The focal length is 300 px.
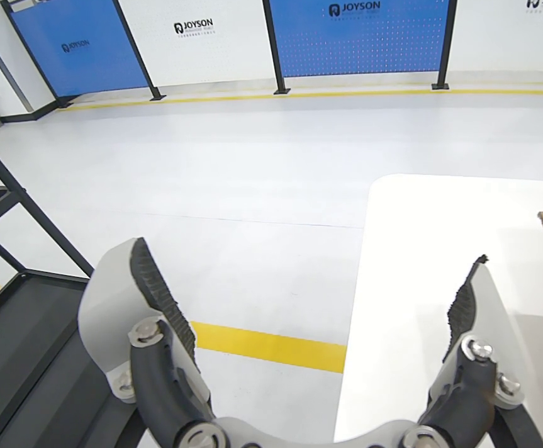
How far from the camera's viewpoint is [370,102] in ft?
7.984

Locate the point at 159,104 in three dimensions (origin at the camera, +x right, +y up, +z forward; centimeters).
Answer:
(-108.7, 116.7, 316.3)

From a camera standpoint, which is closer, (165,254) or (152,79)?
(165,254)

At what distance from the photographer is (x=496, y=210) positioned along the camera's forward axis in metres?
0.368

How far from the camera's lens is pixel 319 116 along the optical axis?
7.827 ft

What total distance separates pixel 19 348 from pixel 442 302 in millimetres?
1019

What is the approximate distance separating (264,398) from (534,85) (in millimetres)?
3037

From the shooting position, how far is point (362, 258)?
0.352 metres

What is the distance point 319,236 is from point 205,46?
2.359 meters

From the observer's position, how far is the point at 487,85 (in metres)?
2.326

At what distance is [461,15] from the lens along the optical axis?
7.012 feet

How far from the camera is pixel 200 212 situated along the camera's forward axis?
1737 millimetres

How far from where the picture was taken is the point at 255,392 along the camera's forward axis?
961 millimetres

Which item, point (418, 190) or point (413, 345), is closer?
point (413, 345)

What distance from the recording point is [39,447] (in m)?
0.851

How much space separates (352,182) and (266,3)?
180.9 centimetres

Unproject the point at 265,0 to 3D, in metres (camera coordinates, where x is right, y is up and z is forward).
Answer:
(-0.045, 1.778, 2.509)

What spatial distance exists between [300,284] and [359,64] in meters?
2.187

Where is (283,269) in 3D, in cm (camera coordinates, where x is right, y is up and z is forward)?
(5.3, -20.0, 131.9)

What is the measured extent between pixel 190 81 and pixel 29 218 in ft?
6.307

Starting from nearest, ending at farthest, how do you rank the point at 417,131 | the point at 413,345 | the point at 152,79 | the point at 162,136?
the point at 413,345 < the point at 417,131 < the point at 162,136 < the point at 152,79

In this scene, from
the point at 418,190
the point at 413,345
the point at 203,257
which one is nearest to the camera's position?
the point at 413,345

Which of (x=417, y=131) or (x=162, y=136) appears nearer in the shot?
(x=417, y=131)
